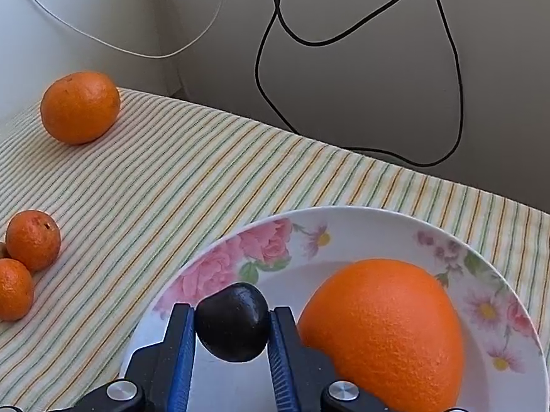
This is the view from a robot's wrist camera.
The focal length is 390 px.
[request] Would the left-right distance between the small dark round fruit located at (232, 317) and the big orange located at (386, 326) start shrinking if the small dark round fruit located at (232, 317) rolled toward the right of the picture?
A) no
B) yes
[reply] B)
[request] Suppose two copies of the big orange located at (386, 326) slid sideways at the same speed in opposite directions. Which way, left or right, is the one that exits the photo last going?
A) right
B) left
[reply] B)
